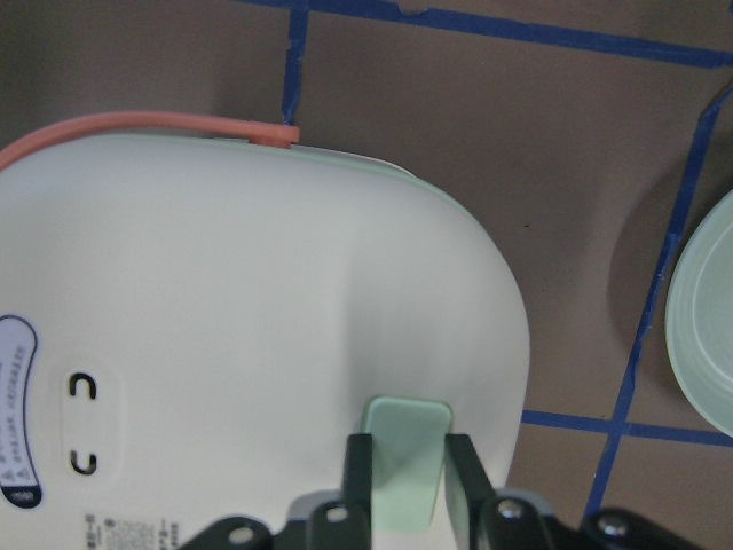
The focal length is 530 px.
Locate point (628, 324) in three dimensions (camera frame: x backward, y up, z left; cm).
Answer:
(-34.5, -3.1, -16.9)

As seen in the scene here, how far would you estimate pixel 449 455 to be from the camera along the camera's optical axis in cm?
14.3

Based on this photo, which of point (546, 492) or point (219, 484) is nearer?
point (219, 484)

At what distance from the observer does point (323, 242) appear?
153 mm

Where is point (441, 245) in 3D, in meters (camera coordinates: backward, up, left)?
(-0.157, 0.009, -0.022)

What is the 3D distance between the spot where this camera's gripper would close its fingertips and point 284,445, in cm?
3.8

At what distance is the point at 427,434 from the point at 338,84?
0.726ft

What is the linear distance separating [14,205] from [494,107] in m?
0.25

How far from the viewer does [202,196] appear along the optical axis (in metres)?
0.15

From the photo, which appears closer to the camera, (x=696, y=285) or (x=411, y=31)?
(x=411, y=31)

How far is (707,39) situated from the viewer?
302mm

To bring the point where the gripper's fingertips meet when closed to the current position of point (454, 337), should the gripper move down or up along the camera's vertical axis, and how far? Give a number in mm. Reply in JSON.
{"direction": "up", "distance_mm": 40}

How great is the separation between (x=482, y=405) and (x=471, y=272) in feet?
0.13

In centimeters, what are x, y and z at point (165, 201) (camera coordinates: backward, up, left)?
(-15.2, 2.2, 5.8)

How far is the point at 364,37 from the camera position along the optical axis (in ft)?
0.99

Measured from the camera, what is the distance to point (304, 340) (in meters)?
0.15

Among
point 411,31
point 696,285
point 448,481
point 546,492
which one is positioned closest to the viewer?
point 448,481

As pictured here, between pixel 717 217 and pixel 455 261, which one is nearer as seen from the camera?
pixel 455 261

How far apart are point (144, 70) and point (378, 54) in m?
0.13

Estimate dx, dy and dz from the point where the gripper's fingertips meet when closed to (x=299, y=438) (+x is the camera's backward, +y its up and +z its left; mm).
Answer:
(-1, 9, 33)

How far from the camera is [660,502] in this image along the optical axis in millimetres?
379

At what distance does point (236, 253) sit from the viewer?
0.15 metres

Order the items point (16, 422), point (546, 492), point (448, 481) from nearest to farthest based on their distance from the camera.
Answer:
1. point (448, 481)
2. point (16, 422)
3. point (546, 492)

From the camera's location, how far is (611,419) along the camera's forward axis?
362mm

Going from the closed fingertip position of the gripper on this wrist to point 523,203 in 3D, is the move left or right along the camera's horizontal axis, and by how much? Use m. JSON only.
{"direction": "right", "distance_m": 0.083}

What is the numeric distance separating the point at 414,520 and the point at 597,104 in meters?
0.27

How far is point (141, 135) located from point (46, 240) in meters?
0.04
